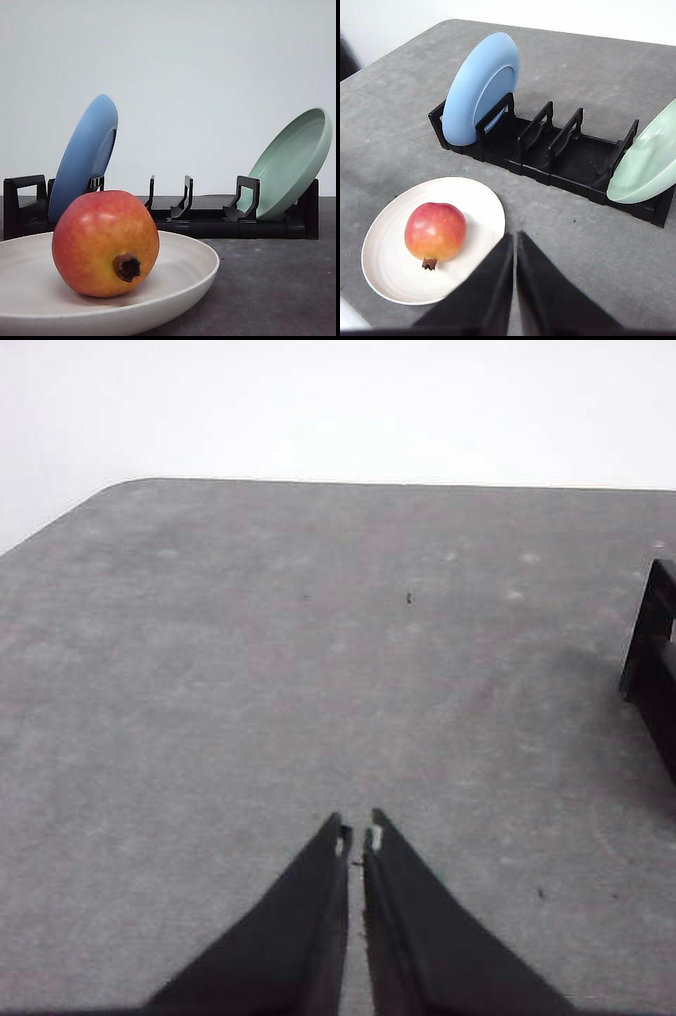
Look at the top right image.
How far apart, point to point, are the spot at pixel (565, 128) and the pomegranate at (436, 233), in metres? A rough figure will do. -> Around 0.24 m, point to point.
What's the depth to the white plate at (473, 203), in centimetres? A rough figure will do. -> Its depth is about 49 cm.
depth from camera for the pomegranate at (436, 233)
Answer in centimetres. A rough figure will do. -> Maybe 39 cm.
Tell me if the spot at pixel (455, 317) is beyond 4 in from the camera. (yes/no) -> No.
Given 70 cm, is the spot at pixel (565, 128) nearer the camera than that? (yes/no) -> Yes.
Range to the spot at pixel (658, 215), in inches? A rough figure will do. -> Close to 16 in.
